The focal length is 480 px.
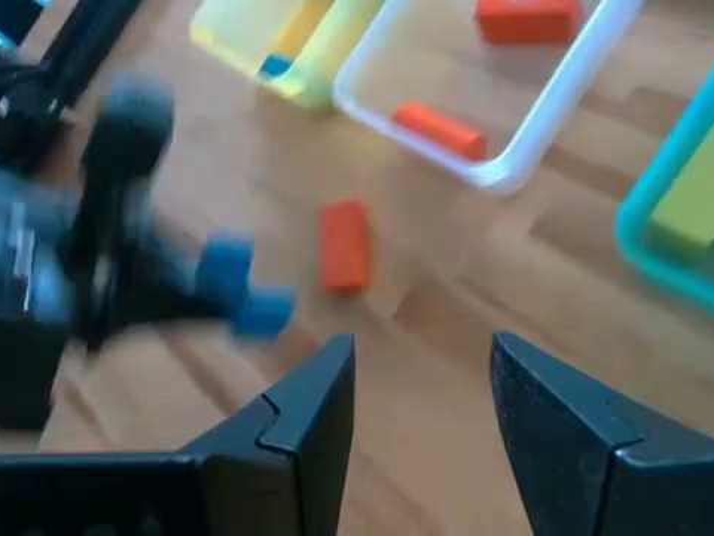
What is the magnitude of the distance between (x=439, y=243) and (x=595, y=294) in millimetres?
101

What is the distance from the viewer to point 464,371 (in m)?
0.290

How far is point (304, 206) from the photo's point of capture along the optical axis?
379 millimetres

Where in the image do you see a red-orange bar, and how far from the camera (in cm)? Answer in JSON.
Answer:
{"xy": [342, 244], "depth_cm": 33.6}

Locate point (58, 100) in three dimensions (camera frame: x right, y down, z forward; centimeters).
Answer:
(-32.9, -18.5, 54.7)

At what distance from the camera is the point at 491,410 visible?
27.7 cm

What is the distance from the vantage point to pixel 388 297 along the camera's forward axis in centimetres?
32.6

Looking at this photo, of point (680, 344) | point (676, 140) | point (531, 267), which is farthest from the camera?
point (531, 267)

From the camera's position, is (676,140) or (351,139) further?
(351,139)

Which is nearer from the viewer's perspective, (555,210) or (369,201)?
(555,210)

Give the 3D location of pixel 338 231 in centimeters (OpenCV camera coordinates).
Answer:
(-1.3, -2.5, 34.0)

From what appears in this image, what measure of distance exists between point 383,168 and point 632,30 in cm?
18.4

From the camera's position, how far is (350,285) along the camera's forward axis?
328mm

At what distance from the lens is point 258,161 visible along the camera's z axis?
41.4 cm

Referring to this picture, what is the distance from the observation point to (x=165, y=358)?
40.2cm

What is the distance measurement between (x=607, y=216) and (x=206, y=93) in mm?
375

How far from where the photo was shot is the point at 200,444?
6.1cm

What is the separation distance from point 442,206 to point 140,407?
29.2cm
